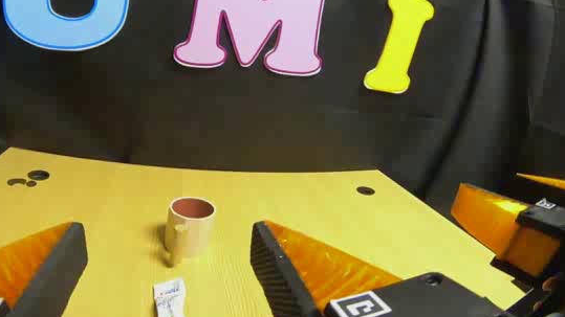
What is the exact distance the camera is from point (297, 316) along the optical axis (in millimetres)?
103

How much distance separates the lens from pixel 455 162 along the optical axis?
104.7cm

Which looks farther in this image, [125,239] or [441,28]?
[441,28]

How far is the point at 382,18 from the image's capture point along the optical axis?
0.750 meters

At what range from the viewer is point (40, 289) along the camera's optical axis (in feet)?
0.278

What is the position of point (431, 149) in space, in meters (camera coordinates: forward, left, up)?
(1.055, -0.502, 0.004)

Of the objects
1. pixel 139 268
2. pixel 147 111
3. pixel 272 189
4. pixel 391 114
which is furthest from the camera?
pixel 391 114

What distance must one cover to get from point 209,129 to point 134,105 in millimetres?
183

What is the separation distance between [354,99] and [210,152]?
395 millimetres

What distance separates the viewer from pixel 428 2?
2.539 ft

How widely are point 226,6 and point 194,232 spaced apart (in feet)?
1.627

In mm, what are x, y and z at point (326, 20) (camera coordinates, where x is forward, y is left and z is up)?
(704, -116, 342)

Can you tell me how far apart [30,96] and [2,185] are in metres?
0.244

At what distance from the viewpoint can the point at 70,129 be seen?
649 millimetres

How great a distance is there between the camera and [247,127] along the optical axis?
2.589 ft

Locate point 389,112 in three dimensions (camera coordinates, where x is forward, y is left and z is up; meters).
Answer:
(0.911, -0.305, 0.127)

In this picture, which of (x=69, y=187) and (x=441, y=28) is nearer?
(x=69, y=187)

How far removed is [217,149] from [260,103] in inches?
6.41

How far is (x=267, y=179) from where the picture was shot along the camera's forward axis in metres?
0.824

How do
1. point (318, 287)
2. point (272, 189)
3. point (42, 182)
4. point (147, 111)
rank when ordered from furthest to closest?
point (272, 189) > point (147, 111) > point (42, 182) > point (318, 287)

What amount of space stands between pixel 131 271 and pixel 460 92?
3.436 feet

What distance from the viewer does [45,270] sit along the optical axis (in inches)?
3.78

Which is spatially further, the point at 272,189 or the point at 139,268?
the point at 272,189
